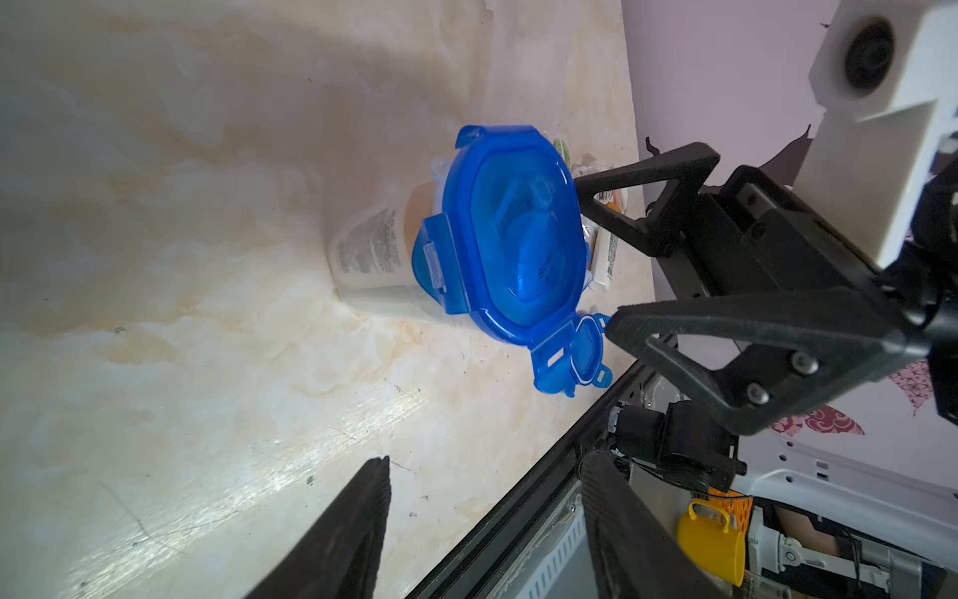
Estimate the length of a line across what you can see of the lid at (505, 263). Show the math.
Actual size ≈ 8.1 cm
Endpoints: (418, 281), (587, 247)
Apparent size = √((587 - 418)² + (281 - 247)²) = 172 px
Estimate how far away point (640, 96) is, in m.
0.665
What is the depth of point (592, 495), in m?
0.089
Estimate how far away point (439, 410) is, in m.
0.283
